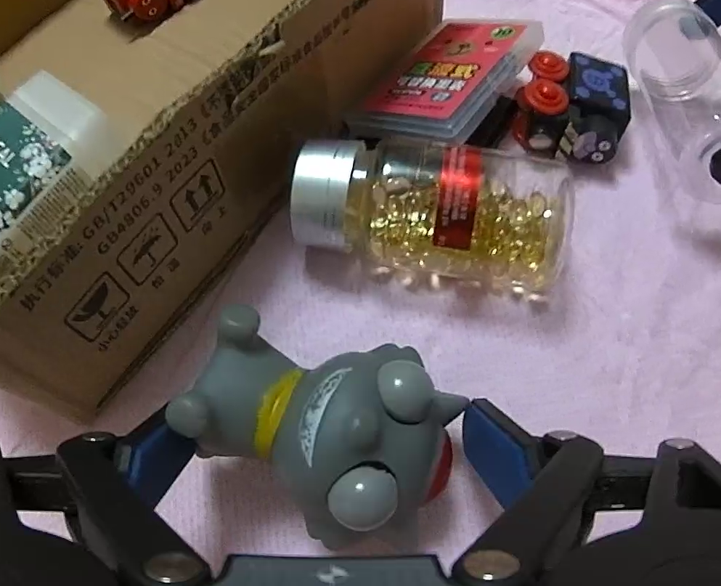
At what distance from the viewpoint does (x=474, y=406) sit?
138 millimetres

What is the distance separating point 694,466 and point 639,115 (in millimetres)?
208

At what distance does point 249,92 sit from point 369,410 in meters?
0.102

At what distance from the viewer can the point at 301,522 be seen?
0.526 feet

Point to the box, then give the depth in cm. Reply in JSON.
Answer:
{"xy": [221, 184], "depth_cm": 17.3}

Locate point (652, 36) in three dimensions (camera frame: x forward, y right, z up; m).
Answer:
(0.195, 0.131, 0.112)

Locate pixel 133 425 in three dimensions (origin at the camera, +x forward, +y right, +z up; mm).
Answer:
(175, -80, -47)

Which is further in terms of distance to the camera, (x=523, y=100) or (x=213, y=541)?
(x=523, y=100)

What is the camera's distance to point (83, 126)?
0.166m

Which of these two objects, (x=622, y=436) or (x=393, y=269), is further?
(x=393, y=269)

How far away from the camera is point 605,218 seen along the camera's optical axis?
207mm

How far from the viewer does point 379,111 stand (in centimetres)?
20.7

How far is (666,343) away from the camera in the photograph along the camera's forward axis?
0.181 m

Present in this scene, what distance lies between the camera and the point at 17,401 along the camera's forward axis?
7.04 inches

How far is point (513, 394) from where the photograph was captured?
17.7 centimetres

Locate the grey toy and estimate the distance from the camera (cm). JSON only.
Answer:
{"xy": [330, 437], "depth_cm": 12.1}

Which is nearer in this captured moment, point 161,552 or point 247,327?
point 161,552

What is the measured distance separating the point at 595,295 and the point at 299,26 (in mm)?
142

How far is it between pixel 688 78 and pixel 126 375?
0.809ft
